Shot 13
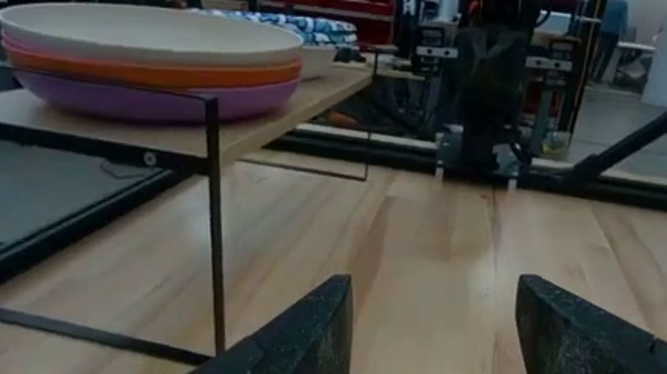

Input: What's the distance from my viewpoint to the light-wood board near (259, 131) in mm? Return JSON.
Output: {"estimate_mm": 346}
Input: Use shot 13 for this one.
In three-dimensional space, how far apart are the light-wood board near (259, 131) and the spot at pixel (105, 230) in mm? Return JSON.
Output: {"estimate_mm": 255}
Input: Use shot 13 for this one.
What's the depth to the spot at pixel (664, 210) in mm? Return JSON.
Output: {"estimate_mm": 689}
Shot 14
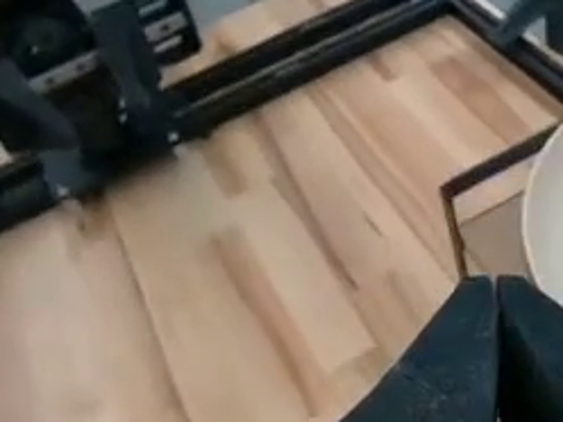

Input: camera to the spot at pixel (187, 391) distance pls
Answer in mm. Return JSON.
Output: {"estimate_mm": 541}
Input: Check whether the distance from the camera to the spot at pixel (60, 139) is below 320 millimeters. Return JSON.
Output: {"estimate": false}
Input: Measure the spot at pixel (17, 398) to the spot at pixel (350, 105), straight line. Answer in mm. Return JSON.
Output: {"estimate_mm": 363}
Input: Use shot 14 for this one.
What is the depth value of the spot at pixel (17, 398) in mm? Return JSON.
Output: {"estimate_mm": 587}
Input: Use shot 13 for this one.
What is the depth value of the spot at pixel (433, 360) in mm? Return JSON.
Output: {"estimate_mm": 350}
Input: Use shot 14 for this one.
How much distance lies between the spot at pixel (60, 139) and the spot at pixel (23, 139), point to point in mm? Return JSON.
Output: {"estimate_mm": 33}
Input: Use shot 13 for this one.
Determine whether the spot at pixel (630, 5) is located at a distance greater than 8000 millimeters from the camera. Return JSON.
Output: {"estimate": false}
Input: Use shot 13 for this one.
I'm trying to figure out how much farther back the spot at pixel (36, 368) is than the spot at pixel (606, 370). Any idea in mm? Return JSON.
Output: {"estimate_mm": 267}
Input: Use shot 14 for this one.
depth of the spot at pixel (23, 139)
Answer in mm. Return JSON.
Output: {"estimate_mm": 478}
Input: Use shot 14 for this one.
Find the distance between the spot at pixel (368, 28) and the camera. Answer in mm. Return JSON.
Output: {"estimate_mm": 746}
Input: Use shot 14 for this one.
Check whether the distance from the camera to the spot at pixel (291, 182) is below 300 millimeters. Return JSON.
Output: {"estimate": false}
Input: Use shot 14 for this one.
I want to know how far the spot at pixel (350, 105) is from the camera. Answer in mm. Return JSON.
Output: {"estimate_mm": 699}
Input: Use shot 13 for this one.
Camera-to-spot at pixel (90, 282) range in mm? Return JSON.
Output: {"estimate_mm": 428}
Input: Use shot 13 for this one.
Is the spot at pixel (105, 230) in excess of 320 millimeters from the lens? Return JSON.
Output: {"estimate": true}
